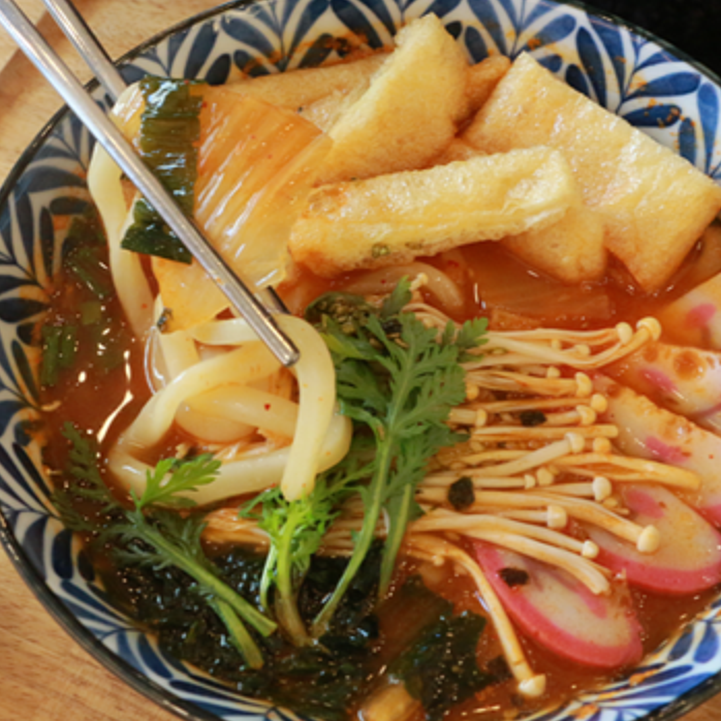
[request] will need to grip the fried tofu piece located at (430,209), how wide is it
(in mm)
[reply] About 20 mm, judging by the image.
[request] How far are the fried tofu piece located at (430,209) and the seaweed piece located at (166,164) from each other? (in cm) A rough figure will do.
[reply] 7 cm
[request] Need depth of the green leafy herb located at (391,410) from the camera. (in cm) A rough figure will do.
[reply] Around 26 cm.
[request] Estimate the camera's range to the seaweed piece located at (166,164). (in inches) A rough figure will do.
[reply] It's 10 in away.
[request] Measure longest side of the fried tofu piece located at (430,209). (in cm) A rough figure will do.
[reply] It comes to about 7 cm.
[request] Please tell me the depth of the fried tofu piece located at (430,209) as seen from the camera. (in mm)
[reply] Close to 279 mm.
